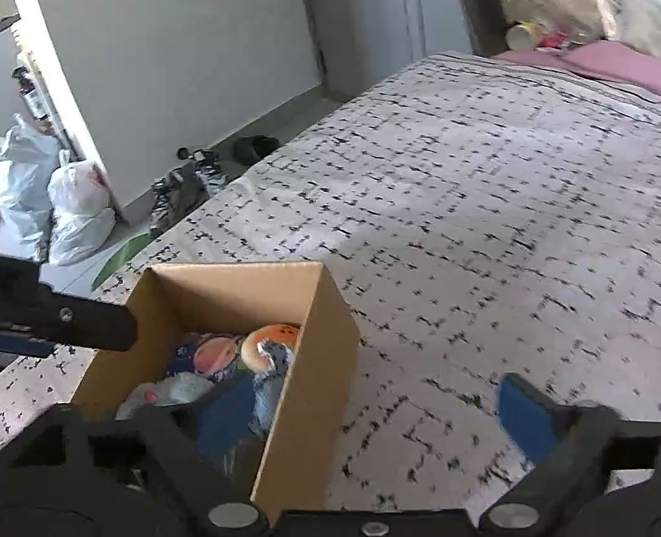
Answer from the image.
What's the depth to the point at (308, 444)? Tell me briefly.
The range from the camera to the point at (308, 444) is 25.5 cm.
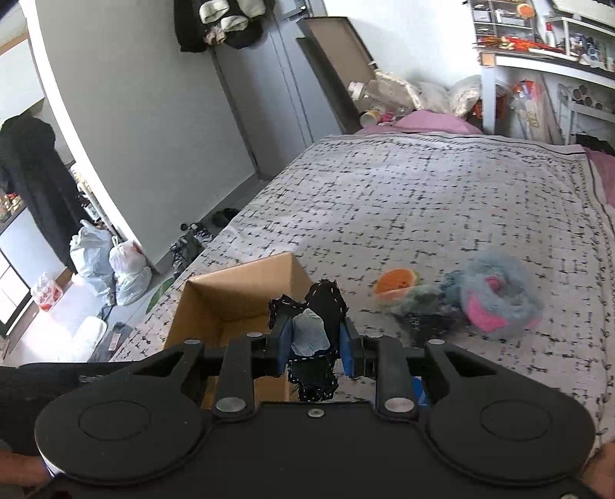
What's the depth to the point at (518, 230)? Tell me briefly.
The range from the camera to the point at (518, 230) is 34.3 cm.
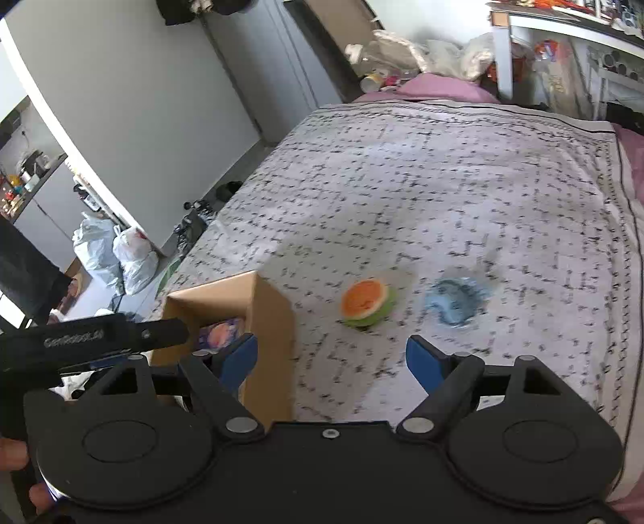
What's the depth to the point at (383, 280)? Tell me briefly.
The range from the camera to the point at (383, 280) is 36.1 cm.
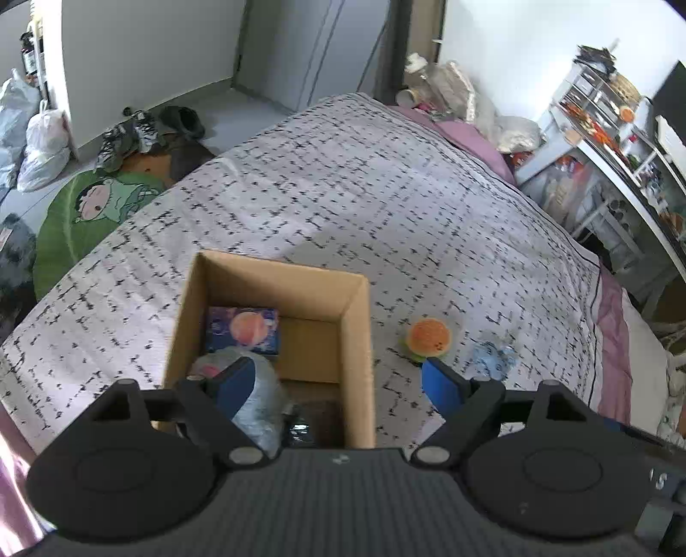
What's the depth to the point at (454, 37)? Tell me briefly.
The range from the camera to the point at (454, 37) is 83.2 cm.
